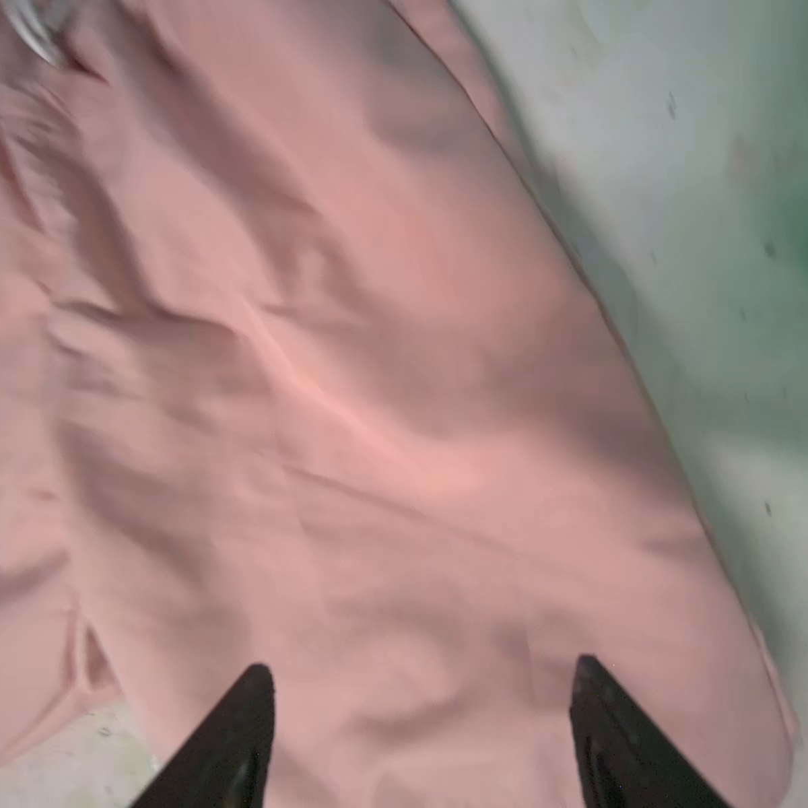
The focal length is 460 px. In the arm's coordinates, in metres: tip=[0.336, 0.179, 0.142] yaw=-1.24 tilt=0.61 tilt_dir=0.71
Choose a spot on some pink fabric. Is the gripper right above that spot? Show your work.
Pink fabric: at (200, 394)
Going straight down, the gripper lands at: (471, 567)
Gap right in the image ≈ -0.120 m
Gap up in the image ≈ 0.071 m
Image right, in the arm's axes = (cos(yaw), sin(yaw)) = (cos(-1.24), sin(-1.24)) = (0.325, -0.946)
Image up, in the arm's axes = (-sin(yaw), cos(yaw)) = (0.946, 0.325)
Move = gap right · image right + gap up · image up = -0.120 · (0.325, -0.946) + 0.071 · (0.946, 0.325) = (0.028, 0.137) m
Goal = tip + move = (0.336, 0.179) + (0.028, 0.137) = (0.364, 0.316) m
Distance to move = √(0.028² + 0.137²) = 0.140 m
Lined up (within 0.02 m)? 0.140 ≥ 0.02, so no
